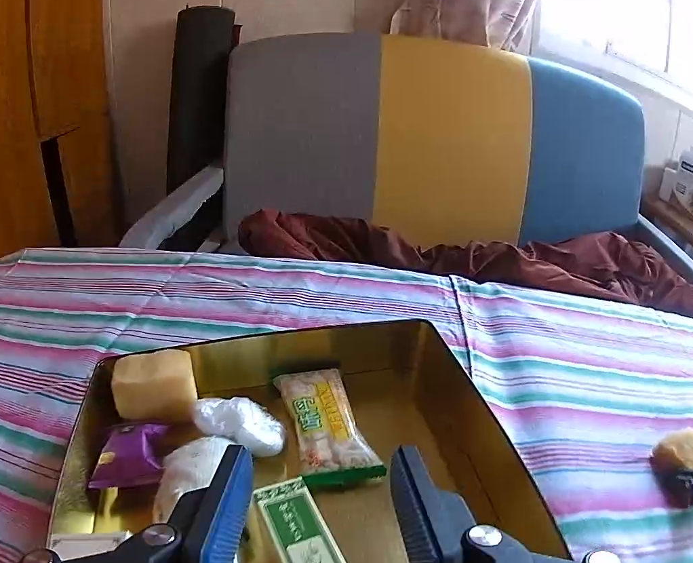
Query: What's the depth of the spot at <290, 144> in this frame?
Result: 96.4 centimeters, roughly.
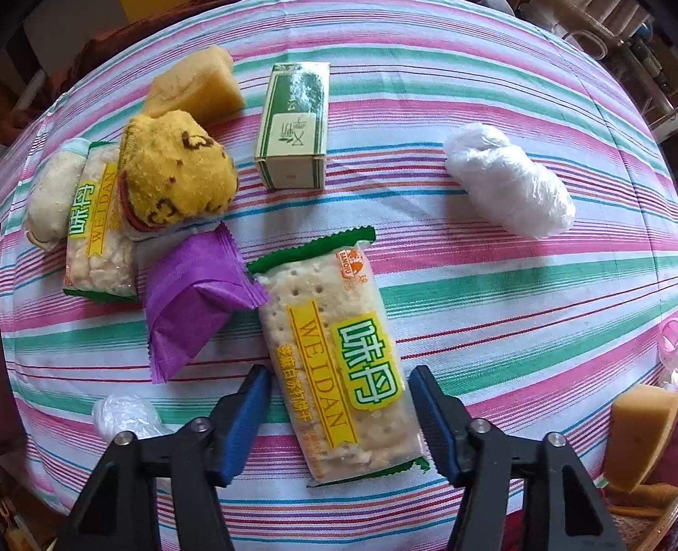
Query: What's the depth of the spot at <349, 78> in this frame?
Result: 16.4 centimeters, roughly.
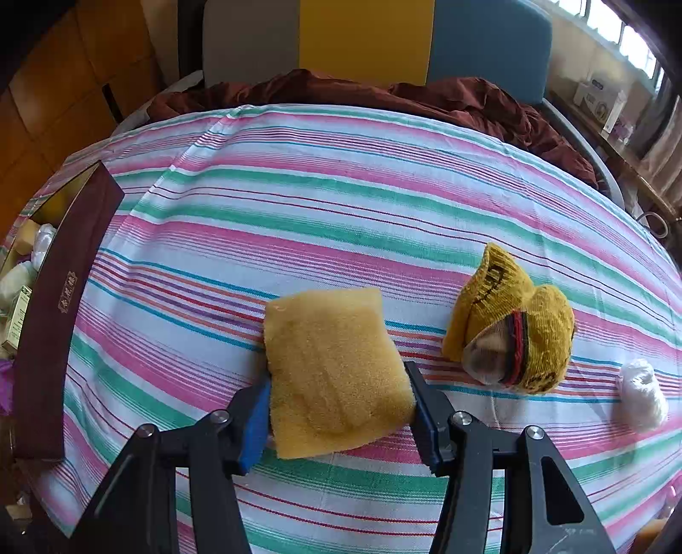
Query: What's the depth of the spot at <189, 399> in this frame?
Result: 11.9 centimeters, roughly.
